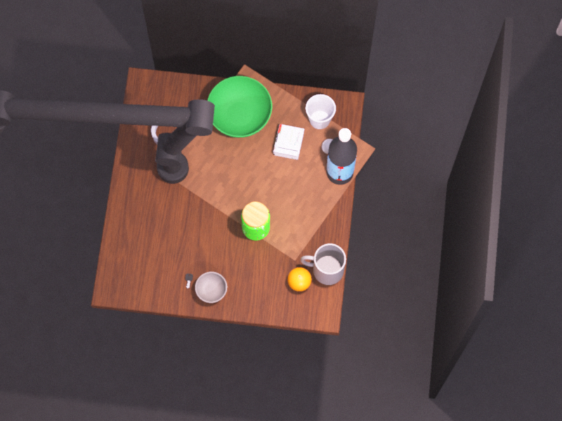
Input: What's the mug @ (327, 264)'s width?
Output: 0.10 m.
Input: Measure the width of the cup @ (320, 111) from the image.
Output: 0.08 m.
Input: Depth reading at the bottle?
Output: 3.83 m.
